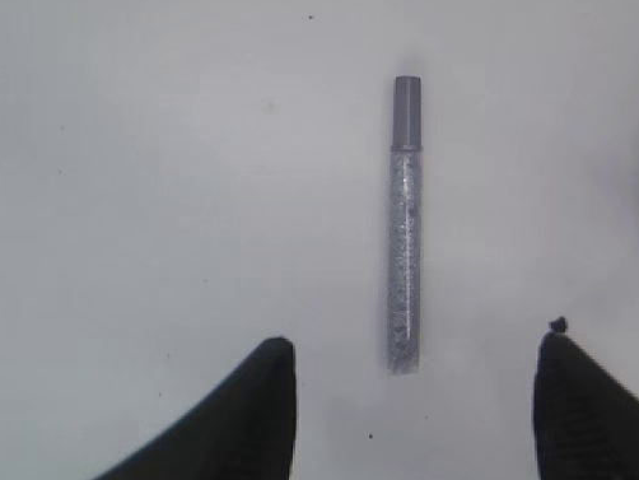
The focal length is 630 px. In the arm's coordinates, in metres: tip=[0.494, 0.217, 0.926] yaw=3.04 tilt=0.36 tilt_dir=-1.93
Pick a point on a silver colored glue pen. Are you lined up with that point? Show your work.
Silver colored glue pen: pixel (405, 185)
Spot straight below the gripper: (377, 286)
Gap right in the picture ≈ 0.011 m
Gap up in the picture ≈ 0.044 m
Picture right, in the arm's axes = (cos(yaw), sin(yaw)) = (cos(3.04), sin(3.04)) = (-0.995, 0.101)
Picture up, in the arm's axes = (-sin(yaw), cos(yaw)) = (-0.101, -0.995)
Move = gap right · picture right + gap up · picture up = 0.011 · (-0.995, 0.101) + 0.044 · (-0.101, -0.995) = (-0.015, -0.043) m
Goal = tip + move = (0.494, 0.217) + (-0.015, -0.043) = (0.479, 0.174) m
Distance to move = √((-0.015)² + (-0.043)²) = 0.046 m
Lined up (within 0.02 m)? 0.046 ≥ 0.02, so no
